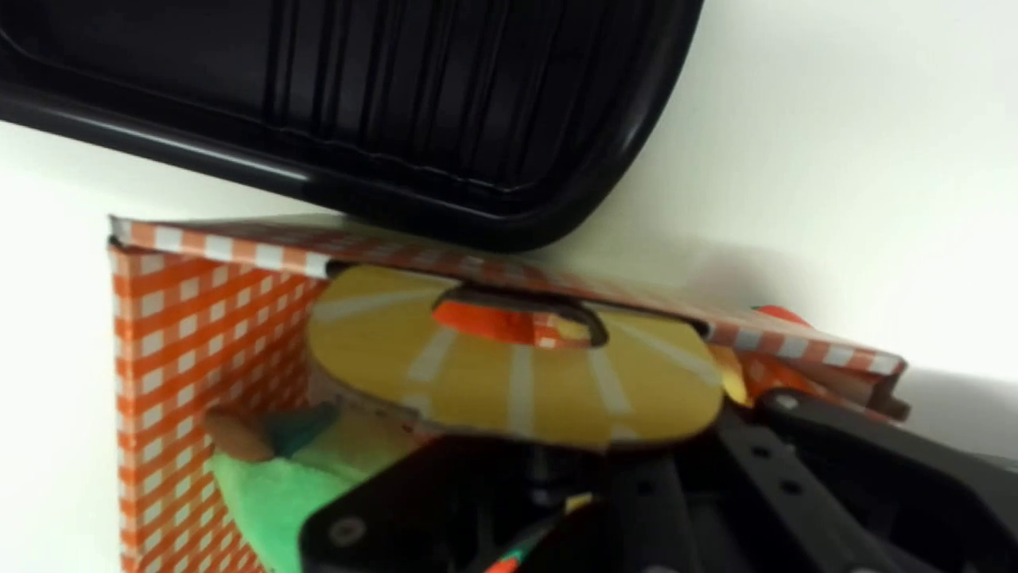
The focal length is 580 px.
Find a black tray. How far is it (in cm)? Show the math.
Position in the image: (443, 116)
Endpoints: (28, 125), (652, 125)
Apparent span = 652 - 28 = 624 px
Physical span ≈ 20.6 cm
Distance = focal length × physical span / apparent span = 580 × 20.6 / 624 = 19.1 cm
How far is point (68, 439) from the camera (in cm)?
27.6
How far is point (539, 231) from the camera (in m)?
0.192
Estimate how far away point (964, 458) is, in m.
0.103
